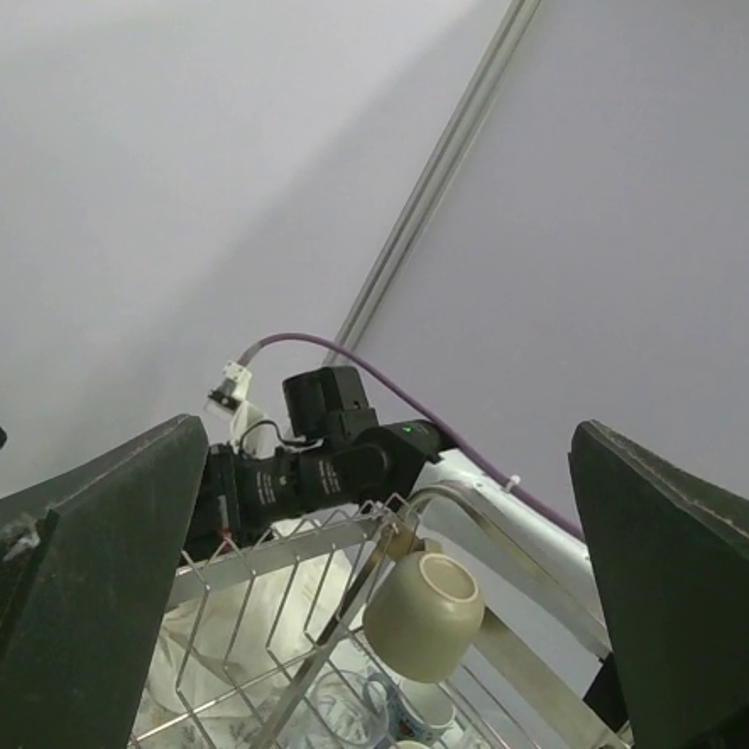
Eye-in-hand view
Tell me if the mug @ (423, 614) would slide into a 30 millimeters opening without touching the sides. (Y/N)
N.

